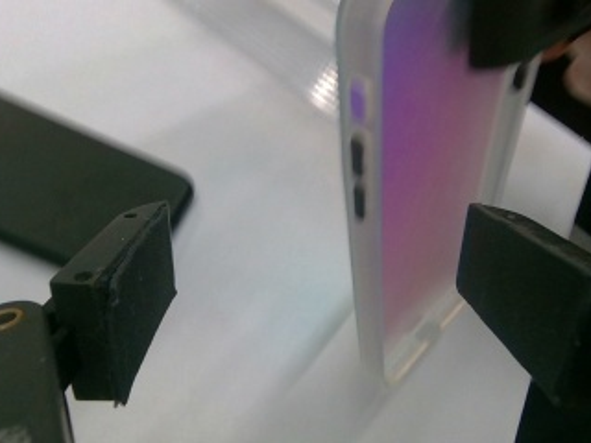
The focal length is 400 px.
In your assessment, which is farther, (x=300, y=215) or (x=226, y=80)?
(x=226, y=80)

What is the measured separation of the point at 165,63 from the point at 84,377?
0.269m

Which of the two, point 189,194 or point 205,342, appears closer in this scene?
point 205,342

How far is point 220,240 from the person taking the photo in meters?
0.221

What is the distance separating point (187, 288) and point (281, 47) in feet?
0.794

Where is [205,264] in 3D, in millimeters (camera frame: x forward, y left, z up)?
(209, 47, -23)

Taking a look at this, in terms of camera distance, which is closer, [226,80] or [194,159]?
[194,159]

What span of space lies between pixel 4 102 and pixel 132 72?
0.279 feet

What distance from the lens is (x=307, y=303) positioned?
0.218 m

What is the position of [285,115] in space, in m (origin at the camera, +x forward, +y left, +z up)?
(0.300, 0.008, 0.079)

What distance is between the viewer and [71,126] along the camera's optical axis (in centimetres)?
21.7

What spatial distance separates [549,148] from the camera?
406 mm

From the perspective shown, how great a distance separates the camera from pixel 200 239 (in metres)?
0.216

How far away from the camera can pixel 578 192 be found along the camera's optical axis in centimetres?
37.7

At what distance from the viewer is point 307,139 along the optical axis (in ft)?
0.959

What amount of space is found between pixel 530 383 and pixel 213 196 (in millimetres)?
216

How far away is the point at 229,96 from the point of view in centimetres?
29.1

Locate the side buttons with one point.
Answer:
[357,174]
